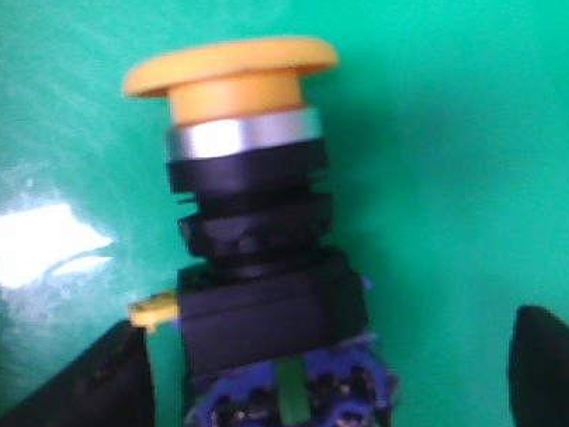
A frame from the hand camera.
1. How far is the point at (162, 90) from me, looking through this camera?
Roughly 4.7 in from the viewpoint.
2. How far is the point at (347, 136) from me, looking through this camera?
Roughly 5.9 in from the viewpoint.
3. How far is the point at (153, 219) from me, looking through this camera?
Roughly 5.7 in from the viewpoint.
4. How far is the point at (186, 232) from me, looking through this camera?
Roughly 4.7 in from the viewpoint.
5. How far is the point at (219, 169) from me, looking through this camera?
Roughly 4.4 in from the viewpoint.
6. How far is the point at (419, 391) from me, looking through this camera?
Roughly 6.0 in from the viewpoint.
